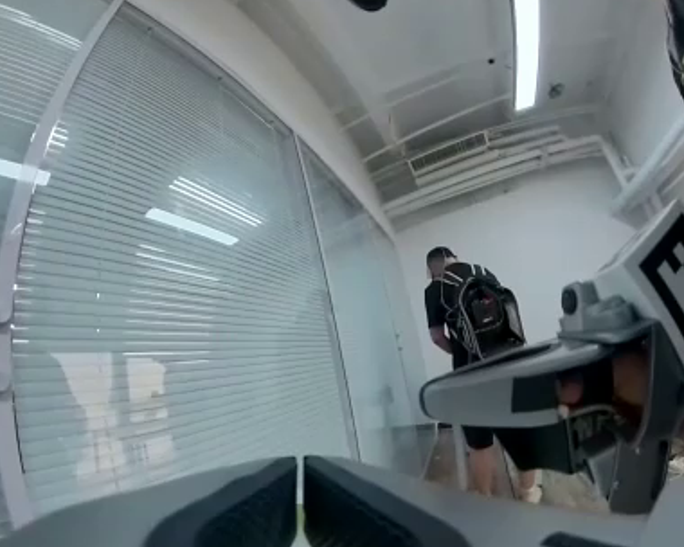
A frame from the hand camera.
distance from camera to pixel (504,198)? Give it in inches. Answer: 108.3 in
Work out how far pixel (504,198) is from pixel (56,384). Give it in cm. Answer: 341.4 cm
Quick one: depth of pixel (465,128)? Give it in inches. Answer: 112.3 in
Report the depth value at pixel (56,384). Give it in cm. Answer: 23.4 cm
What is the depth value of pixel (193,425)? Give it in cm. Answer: 40.7 cm
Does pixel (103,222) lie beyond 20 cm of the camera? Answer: yep
